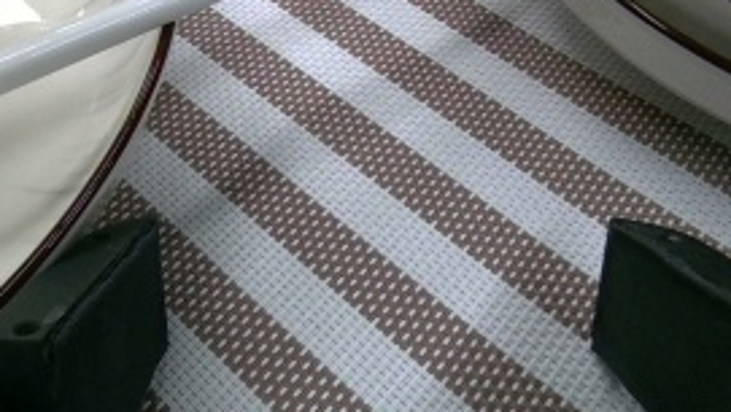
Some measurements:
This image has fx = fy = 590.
the striped placemat at <405, 249> observed depth - 0.111m
viewer distance to the spot at <192, 195> - 0.114m
the spot at <9, 197> z distance from camera - 0.103m
deeper object, the spot at <387, 117> vs the large empty plate at <729, 47> - the spot at <387, 117>
the spot at <316, 39> distance to camera - 0.137m
